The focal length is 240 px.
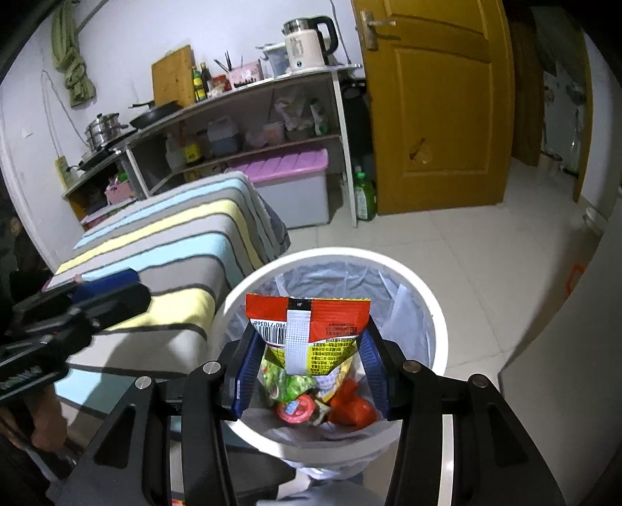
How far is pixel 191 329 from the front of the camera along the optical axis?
19.6cm

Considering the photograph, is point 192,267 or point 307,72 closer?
point 192,267

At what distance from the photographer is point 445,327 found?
189 mm

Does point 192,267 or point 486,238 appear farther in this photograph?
point 486,238

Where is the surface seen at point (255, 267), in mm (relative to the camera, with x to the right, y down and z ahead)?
(-99, 12, 436)

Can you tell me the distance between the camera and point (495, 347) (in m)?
0.569

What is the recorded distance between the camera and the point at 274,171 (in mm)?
990

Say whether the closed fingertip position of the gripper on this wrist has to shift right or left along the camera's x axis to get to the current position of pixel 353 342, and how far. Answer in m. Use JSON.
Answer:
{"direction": "right", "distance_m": 0.019}

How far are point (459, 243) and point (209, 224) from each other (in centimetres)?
102.0

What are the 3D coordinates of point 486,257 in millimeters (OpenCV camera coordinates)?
(777, -18, 840)

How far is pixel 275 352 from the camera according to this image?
10.2 cm

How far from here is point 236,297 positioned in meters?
0.271

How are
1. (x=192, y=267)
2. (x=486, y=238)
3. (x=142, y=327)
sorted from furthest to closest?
(x=486, y=238), (x=192, y=267), (x=142, y=327)

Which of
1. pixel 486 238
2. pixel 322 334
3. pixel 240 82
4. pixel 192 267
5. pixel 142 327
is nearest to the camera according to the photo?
pixel 322 334

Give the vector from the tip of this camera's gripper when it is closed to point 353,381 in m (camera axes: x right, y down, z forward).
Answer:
(0.056, 0.118, 0.148)

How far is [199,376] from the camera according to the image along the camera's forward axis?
0.222ft

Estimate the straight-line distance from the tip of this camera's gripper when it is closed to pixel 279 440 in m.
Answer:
0.113

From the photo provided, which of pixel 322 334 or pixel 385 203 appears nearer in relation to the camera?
pixel 322 334

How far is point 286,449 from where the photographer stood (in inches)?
5.43

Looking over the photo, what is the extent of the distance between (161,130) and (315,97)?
2.999 ft

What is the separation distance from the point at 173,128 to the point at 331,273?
51.28 inches

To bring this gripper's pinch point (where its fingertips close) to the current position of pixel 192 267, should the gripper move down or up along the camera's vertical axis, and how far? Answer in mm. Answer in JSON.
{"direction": "up", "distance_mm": 29}

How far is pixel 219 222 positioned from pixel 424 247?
0.883m

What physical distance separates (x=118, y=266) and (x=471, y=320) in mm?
965

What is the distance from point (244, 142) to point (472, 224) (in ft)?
4.152

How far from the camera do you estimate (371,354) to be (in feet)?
0.291

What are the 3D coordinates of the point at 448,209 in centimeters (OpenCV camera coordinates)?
(74.9, -28.3, 111.7)
